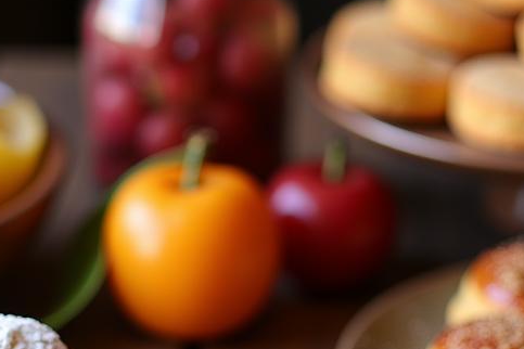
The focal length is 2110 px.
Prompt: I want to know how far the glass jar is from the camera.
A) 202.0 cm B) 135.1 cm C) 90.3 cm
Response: C) 90.3 cm

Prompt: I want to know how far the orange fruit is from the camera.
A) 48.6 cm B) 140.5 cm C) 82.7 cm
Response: C) 82.7 cm

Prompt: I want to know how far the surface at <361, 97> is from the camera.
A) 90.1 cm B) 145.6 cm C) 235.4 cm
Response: A) 90.1 cm

